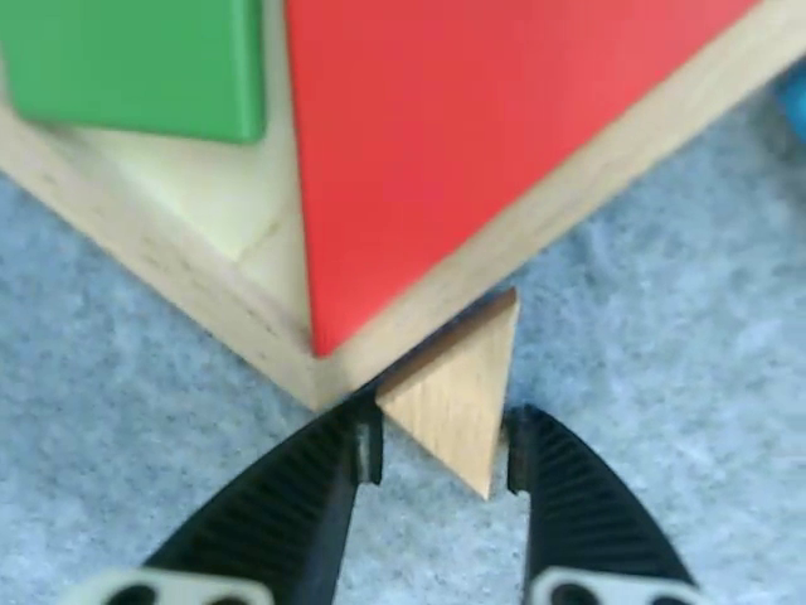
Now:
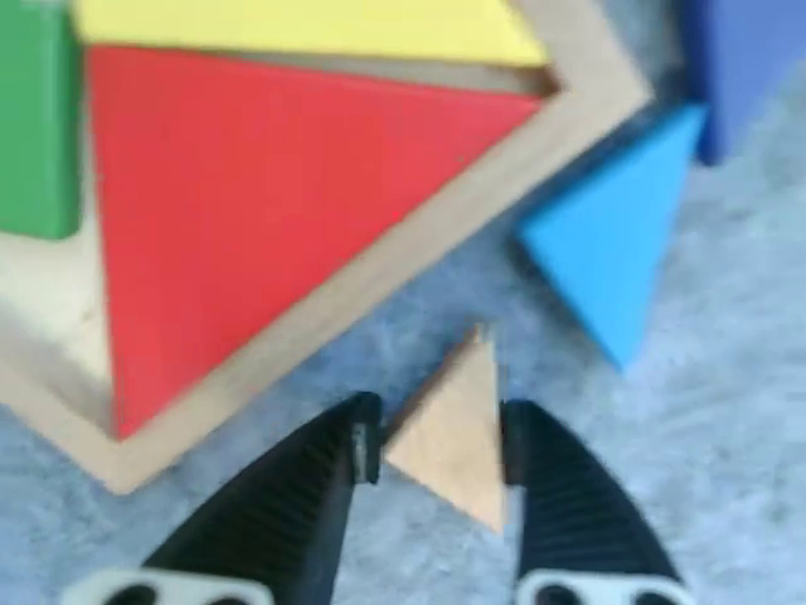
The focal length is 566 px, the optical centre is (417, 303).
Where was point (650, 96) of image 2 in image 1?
out of view
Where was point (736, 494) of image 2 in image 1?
out of view
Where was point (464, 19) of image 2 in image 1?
out of view
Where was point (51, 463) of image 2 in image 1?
[241, 382]
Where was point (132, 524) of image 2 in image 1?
hidden
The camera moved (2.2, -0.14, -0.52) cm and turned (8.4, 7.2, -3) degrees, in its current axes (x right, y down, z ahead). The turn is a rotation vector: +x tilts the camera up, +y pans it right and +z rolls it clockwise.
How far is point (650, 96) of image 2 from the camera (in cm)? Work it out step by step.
In image 1: out of view, so can't triangulate
Depth by eye ≈ 9.3 cm
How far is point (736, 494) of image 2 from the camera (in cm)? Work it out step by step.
In image 1: out of view, so can't triangulate
Depth by eye ≈ 12.2 cm
